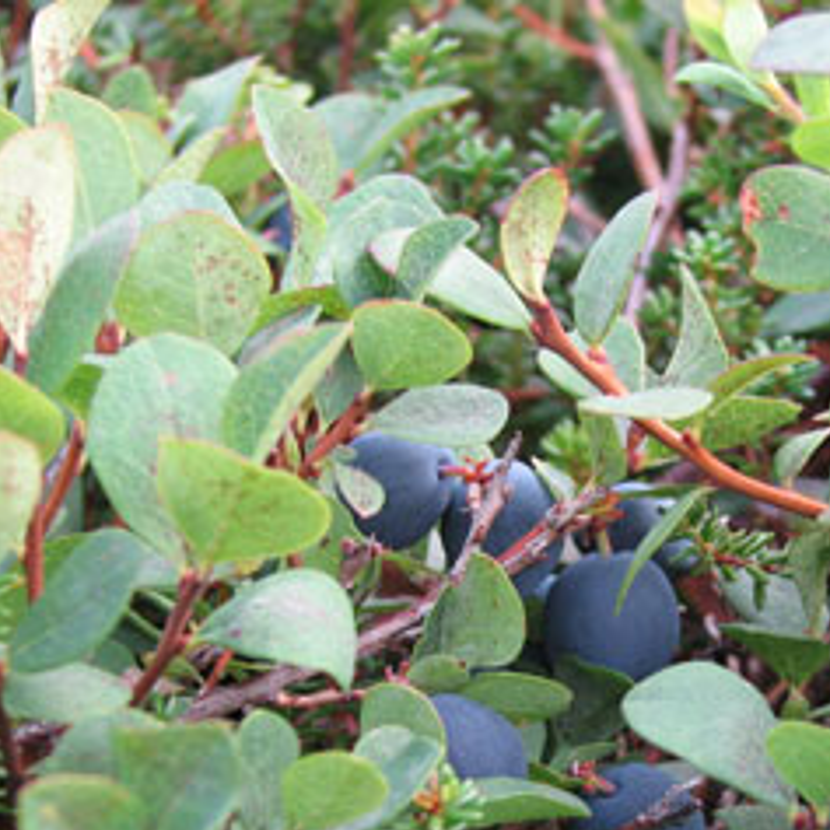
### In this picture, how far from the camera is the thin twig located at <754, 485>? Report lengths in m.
Roughly 0.166 m

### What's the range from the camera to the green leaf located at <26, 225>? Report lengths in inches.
Roughly 5.9 in

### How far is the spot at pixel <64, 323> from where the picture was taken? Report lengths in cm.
Roughly 15.0 cm

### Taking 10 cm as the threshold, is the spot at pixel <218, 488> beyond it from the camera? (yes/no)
Yes

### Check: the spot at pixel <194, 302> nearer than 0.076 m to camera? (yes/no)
No

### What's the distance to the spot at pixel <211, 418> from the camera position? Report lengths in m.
Roughly 0.148 m

